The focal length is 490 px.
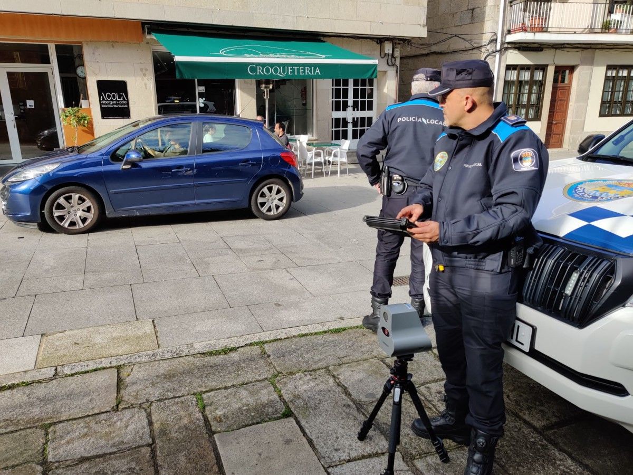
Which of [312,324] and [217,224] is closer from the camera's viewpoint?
[312,324]

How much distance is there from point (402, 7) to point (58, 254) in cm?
1203

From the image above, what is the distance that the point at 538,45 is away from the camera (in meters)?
16.9

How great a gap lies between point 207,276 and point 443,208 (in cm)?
340

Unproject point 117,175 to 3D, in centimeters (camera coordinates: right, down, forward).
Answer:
(-268, -83, 664)

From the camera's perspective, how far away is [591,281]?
218 cm

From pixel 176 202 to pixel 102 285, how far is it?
2370 millimetres

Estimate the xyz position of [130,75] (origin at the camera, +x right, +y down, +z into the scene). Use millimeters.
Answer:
(-4427, -3851, 11695)

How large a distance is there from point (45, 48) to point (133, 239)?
7900mm

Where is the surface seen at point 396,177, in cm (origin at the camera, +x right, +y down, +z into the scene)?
(63, -47, 383)

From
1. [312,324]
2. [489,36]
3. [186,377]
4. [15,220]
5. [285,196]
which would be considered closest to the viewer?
[186,377]

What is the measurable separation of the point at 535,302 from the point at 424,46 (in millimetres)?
18562

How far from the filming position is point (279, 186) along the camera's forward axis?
7680mm

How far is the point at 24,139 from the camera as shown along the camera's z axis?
1238cm

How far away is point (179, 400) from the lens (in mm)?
3020

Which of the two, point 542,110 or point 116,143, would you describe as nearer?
point 116,143

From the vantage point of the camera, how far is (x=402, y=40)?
48.8 feet

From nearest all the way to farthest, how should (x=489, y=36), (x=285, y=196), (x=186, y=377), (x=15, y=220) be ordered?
(x=186, y=377)
(x=15, y=220)
(x=285, y=196)
(x=489, y=36)

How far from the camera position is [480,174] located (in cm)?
221

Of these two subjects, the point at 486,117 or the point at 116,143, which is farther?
the point at 116,143

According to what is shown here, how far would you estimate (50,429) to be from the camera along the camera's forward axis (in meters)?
2.76

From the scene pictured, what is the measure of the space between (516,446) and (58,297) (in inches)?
158

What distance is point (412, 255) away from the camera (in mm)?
4121
